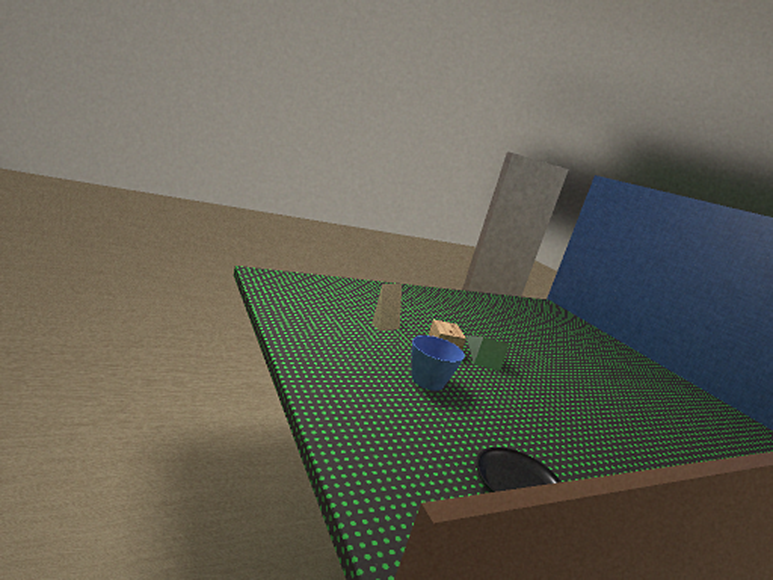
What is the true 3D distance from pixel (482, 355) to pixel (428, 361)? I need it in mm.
228

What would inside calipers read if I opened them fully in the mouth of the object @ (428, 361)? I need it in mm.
97

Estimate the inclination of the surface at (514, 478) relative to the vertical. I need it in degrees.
90

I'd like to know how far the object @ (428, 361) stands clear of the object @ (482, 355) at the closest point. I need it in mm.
122

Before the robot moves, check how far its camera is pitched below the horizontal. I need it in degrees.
18

